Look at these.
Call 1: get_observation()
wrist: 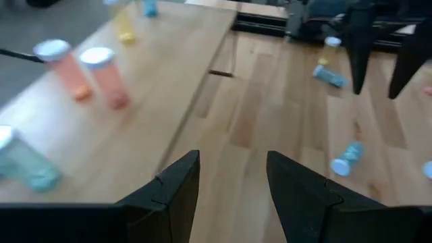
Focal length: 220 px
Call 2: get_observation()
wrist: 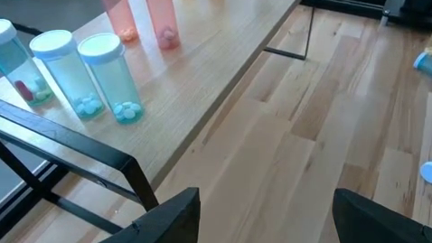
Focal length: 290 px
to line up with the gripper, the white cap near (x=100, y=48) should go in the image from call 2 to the right.
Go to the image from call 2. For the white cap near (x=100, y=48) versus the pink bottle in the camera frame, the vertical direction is down.
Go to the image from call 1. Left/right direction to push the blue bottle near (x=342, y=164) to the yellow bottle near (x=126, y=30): left.
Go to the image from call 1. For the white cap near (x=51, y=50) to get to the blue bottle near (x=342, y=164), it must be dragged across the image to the right.
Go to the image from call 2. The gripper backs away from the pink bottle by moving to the right.
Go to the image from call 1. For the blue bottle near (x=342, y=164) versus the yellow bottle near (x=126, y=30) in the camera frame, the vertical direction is down.
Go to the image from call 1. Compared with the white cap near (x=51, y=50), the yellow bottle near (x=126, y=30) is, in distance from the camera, farther.
